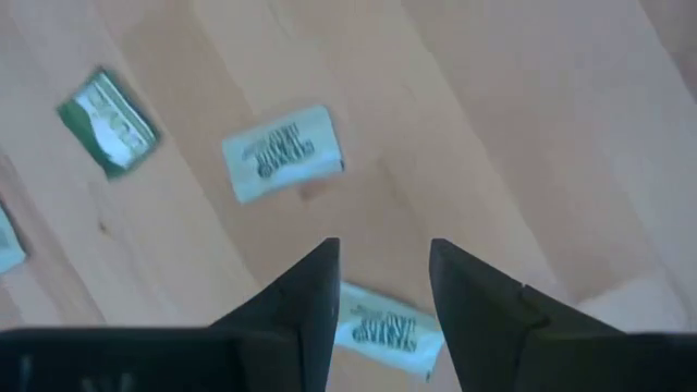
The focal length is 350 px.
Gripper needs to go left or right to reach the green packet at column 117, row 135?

left

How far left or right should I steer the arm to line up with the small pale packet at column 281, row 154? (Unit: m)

0.047 to the left

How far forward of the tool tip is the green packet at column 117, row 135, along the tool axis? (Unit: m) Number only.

0.098

